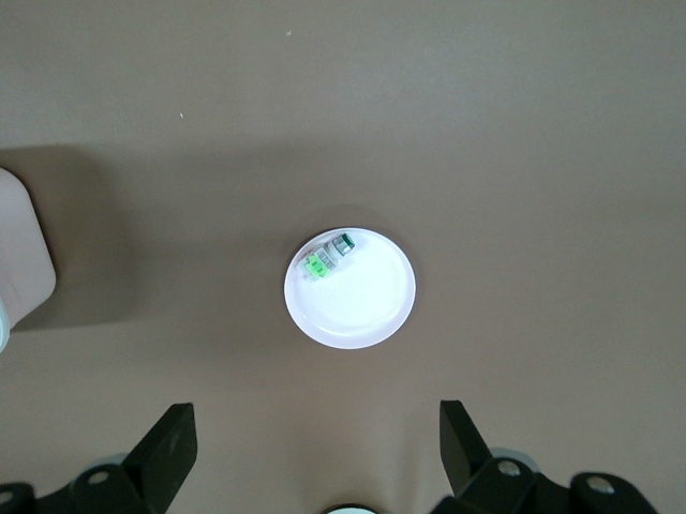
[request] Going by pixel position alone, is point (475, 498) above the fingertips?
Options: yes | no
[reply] no
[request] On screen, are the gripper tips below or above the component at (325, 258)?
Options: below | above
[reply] below
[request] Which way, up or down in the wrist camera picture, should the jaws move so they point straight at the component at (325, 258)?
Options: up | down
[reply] up
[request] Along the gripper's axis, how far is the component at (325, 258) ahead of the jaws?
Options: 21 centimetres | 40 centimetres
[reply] 40 centimetres
